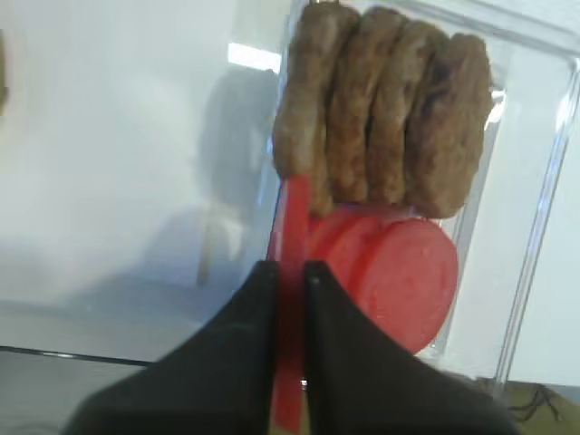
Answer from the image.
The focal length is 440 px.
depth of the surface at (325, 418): 7 centimeters
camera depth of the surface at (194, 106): 23 centimeters
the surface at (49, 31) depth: 21 centimeters
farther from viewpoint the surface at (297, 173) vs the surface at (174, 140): the surface at (174, 140)
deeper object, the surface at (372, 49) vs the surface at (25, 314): the surface at (25, 314)
